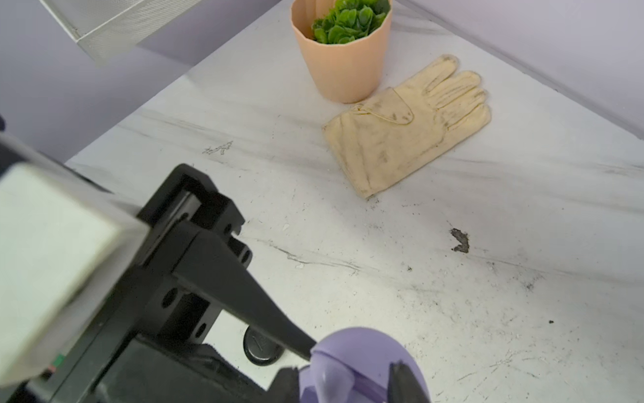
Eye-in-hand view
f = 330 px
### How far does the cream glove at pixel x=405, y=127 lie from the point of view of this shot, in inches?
Around 18.7 inches

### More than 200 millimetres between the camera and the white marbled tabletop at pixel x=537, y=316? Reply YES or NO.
YES

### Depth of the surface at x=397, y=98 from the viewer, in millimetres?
Around 494 millimetres

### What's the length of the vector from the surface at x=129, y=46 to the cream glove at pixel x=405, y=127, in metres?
Around 0.377 metres

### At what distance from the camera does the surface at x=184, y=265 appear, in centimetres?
Around 12.8 centimetres

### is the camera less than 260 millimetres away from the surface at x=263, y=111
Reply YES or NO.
NO

